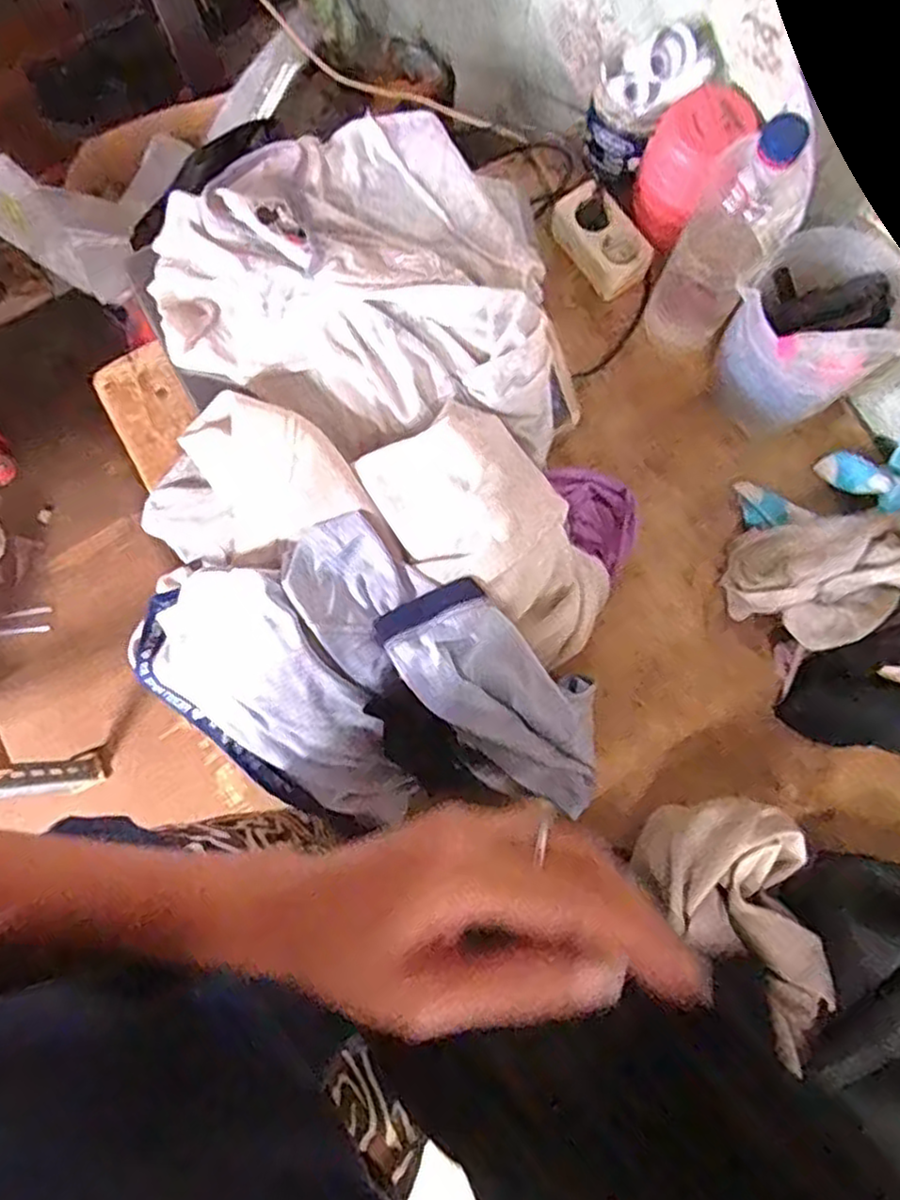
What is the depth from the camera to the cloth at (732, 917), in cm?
58.3
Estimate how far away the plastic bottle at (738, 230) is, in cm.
61.5
